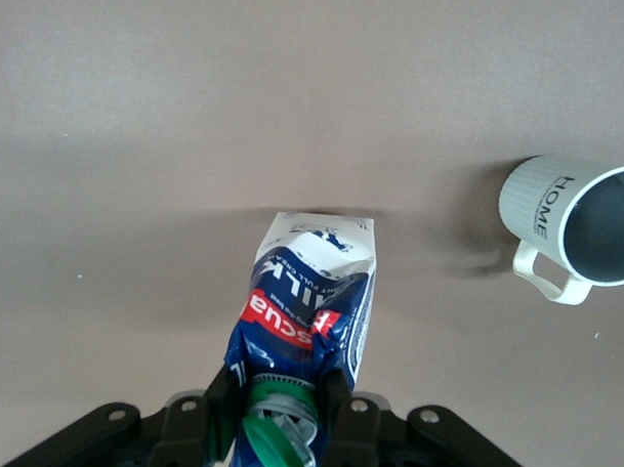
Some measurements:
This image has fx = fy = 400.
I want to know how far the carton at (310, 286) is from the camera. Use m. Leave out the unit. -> 0.19
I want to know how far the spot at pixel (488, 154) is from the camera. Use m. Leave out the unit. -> 0.34
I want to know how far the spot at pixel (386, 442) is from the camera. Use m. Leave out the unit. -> 0.11
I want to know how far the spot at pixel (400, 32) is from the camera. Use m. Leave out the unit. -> 0.31
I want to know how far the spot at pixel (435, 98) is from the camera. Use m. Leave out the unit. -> 0.33
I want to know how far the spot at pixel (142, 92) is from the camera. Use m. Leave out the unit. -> 0.32
